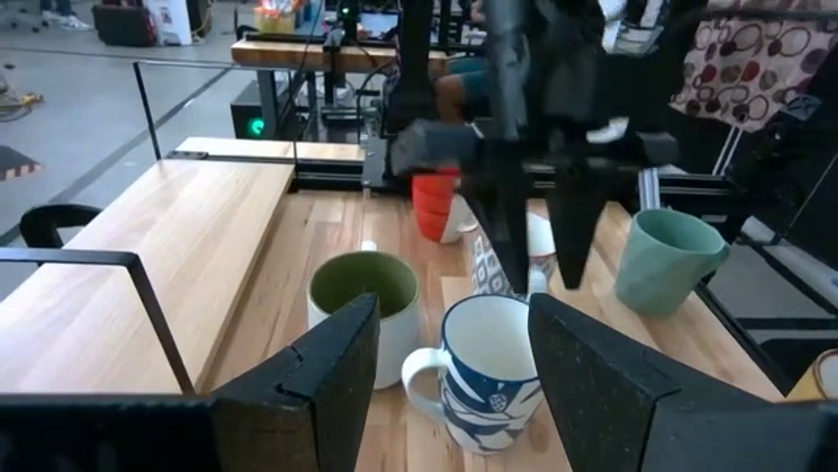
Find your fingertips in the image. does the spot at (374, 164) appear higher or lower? Higher
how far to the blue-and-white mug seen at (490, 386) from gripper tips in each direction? Right by 0.033 m; down by 0.125 m; forward by 0.127 m
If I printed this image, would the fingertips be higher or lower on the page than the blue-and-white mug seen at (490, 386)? Higher
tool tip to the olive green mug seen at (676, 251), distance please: ~0.391 m
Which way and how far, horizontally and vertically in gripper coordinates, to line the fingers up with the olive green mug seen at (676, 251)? Right by 0.240 m; down by 0.097 m
